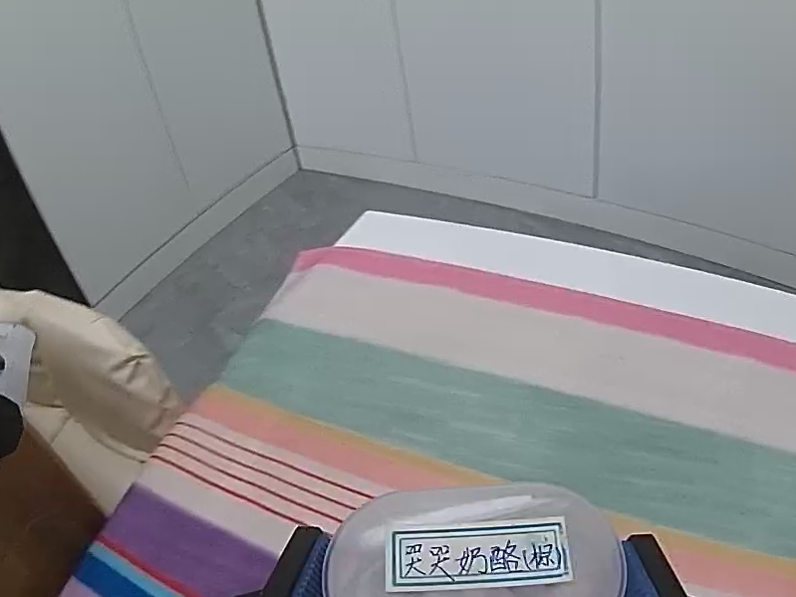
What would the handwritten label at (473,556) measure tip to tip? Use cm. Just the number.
3.4

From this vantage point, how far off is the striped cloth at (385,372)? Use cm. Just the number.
48.2

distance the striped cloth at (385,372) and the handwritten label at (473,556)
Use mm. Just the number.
380

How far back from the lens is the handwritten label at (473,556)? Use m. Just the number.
0.110

